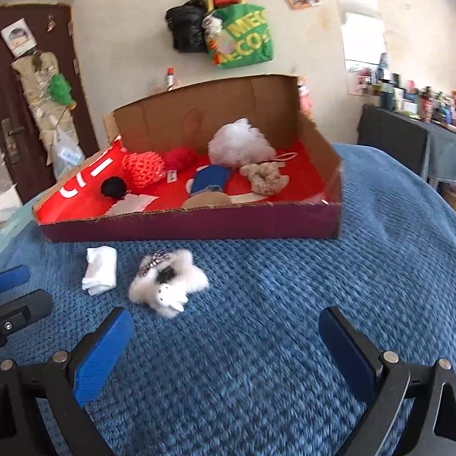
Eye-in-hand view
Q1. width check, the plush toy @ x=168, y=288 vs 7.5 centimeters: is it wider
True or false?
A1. false

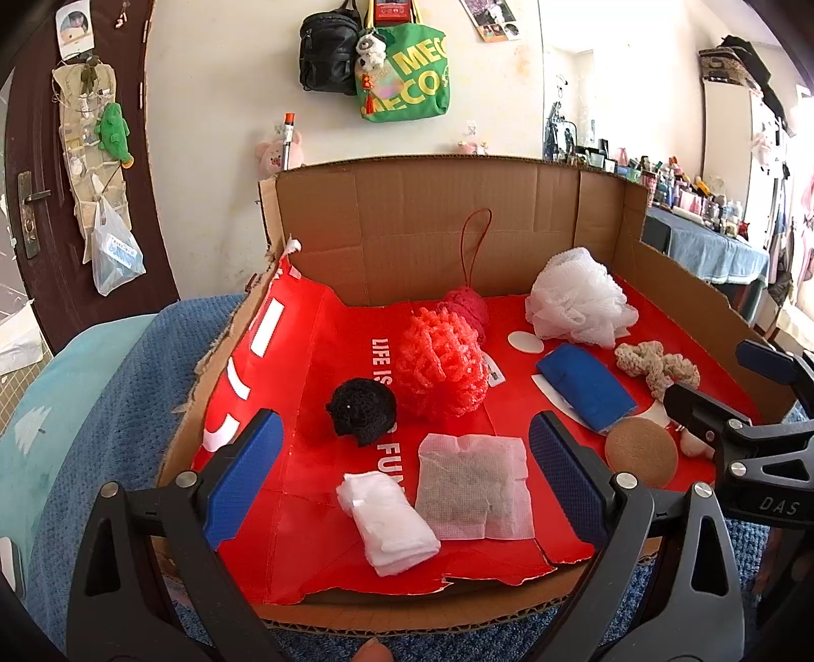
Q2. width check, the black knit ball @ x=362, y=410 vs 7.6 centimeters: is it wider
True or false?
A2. false

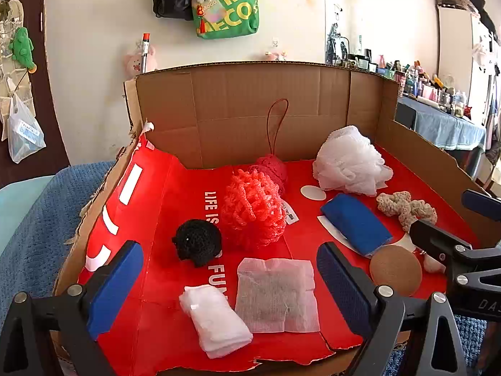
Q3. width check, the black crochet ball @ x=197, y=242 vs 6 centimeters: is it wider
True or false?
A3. false

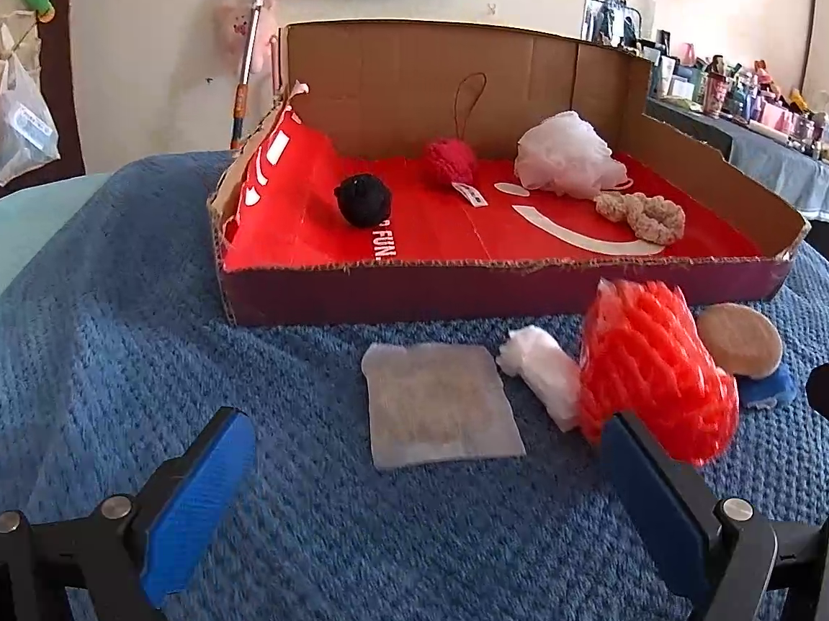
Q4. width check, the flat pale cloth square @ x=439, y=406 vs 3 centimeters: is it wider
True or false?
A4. true

